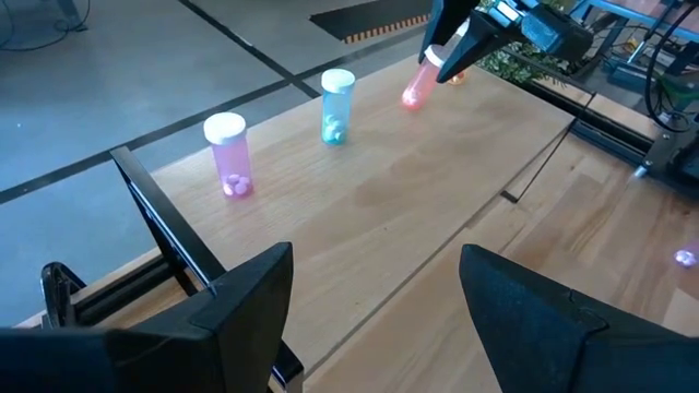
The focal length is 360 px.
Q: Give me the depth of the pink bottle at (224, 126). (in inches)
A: about 9.0 in
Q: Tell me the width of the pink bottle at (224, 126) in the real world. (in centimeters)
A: about 2.2 cm
